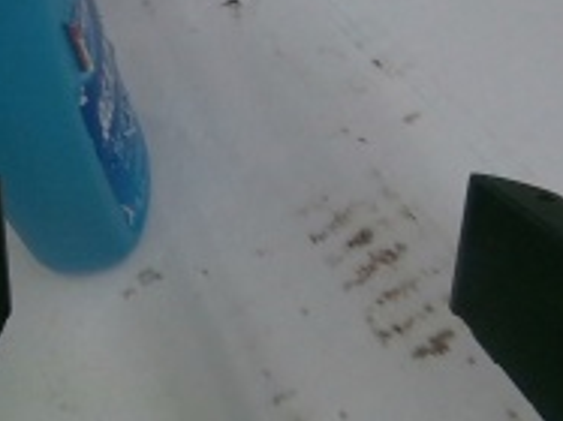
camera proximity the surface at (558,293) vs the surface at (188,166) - The surface at (558,293)
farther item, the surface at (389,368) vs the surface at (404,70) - The surface at (404,70)
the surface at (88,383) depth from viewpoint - 0.225m
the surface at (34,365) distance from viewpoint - 0.227m
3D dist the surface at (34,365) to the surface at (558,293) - 0.191m
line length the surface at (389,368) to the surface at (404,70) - 0.130m
